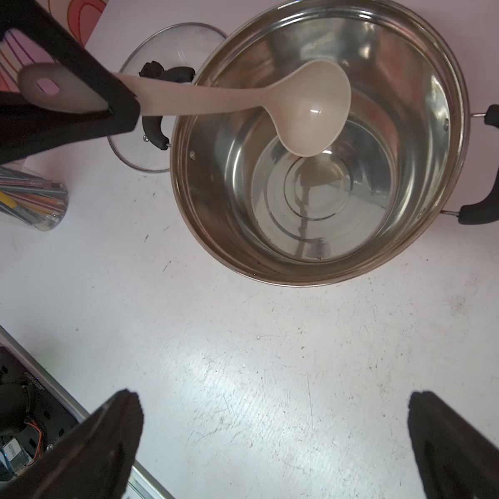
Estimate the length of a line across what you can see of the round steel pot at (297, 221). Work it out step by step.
True span ~ 26.4 cm
Edge pixels: (171, 143), (467, 143)
Apparent span = 467 - 171 = 296 px
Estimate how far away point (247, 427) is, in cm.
33.1
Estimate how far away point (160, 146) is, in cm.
29.1
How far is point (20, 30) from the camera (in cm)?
9.5
